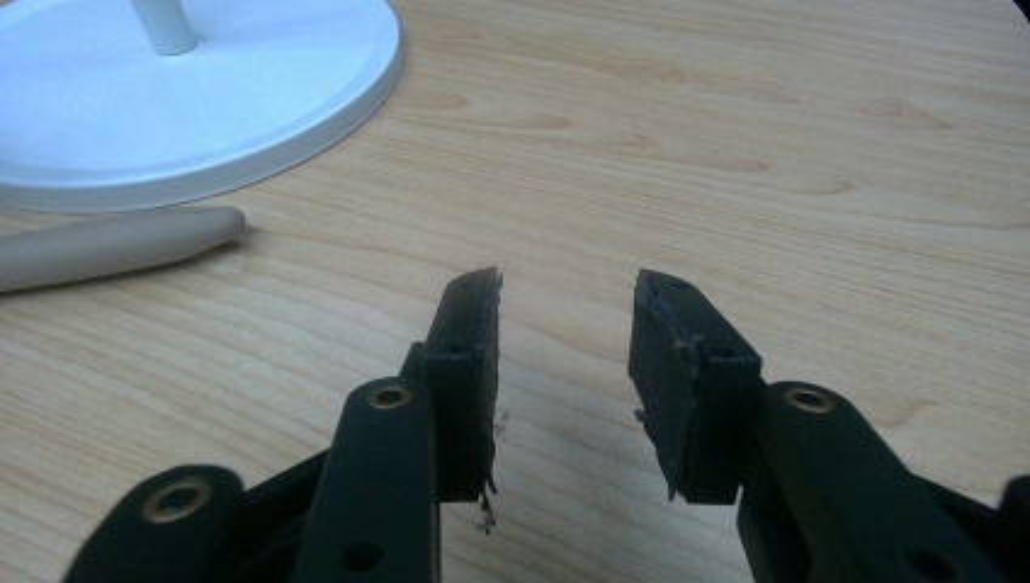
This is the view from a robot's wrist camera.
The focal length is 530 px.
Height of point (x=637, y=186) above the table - 0.000 m
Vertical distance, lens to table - 0.134 m
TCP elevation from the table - 0.043 m
